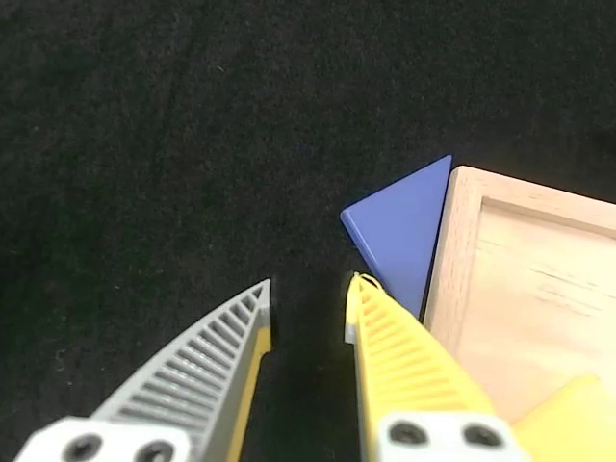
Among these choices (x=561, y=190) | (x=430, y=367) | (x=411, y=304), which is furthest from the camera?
(x=561, y=190)

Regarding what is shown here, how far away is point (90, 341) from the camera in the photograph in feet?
0.47

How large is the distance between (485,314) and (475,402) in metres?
0.08

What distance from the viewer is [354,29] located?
17.8 centimetres

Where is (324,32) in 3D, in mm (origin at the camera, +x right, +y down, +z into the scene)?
(11, -78, 176)

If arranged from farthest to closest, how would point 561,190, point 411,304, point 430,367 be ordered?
point 561,190, point 411,304, point 430,367

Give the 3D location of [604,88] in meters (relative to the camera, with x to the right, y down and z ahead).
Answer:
(0.128, -0.057, 0.182)

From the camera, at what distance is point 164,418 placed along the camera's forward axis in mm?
79

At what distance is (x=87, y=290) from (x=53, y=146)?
0.174 feet

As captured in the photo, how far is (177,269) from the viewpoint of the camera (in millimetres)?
150

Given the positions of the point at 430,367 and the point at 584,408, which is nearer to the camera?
the point at 430,367

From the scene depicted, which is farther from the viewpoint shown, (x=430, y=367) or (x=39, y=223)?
(x=39, y=223)

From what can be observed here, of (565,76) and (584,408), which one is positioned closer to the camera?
(584,408)

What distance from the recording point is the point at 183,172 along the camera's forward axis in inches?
6.21

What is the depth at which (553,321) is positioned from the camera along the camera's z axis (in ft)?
0.52

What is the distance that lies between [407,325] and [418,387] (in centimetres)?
2.2

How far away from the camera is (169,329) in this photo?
14.5cm

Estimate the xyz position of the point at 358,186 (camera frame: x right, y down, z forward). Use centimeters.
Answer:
(2.3, -1.5, 16.3)

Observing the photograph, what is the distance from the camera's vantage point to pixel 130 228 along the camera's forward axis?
15.2 centimetres

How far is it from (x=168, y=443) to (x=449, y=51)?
0.567ft

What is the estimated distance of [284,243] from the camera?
155 millimetres

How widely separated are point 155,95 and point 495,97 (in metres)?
0.13
